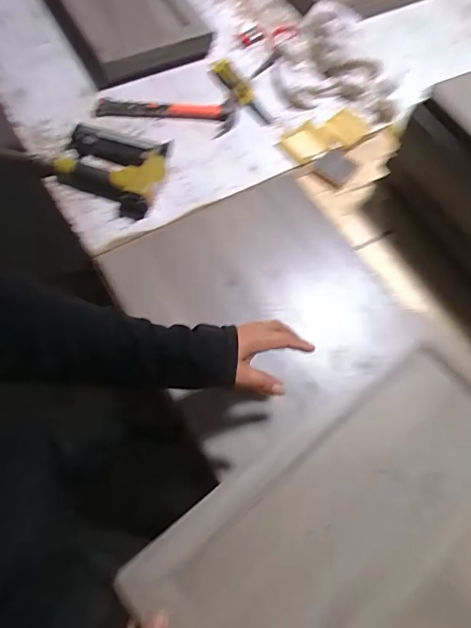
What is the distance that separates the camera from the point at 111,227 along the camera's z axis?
0.657 metres

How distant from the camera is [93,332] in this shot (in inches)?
16.40

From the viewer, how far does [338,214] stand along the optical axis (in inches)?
27.78

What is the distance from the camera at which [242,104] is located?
768mm

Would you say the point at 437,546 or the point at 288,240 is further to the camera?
the point at 288,240

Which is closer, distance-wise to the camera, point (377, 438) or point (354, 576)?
point (354, 576)

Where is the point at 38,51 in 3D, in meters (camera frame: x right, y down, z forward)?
(-0.387, -0.516, 0.807)

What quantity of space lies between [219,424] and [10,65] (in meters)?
0.778

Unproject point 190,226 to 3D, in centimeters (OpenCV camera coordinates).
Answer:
(-7.2, -14.1, 66.3)

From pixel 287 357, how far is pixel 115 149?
1.477 ft

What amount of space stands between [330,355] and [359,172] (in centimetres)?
34.6

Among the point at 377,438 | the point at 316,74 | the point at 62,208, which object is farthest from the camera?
the point at 316,74

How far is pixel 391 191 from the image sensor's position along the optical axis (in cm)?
71.6

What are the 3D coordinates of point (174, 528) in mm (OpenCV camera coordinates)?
(-72, 252, 483)

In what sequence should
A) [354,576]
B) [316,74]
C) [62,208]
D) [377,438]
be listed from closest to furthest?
[354,576] → [377,438] → [62,208] → [316,74]

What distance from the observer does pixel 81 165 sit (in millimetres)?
688

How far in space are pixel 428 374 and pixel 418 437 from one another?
3.44 inches

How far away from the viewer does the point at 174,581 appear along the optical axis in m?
0.462

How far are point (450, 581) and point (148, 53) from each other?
0.925 metres

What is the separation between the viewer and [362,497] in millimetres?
511

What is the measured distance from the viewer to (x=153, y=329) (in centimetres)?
43.2

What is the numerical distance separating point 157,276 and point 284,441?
0.306 metres

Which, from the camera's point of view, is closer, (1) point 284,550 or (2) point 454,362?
(1) point 284,550
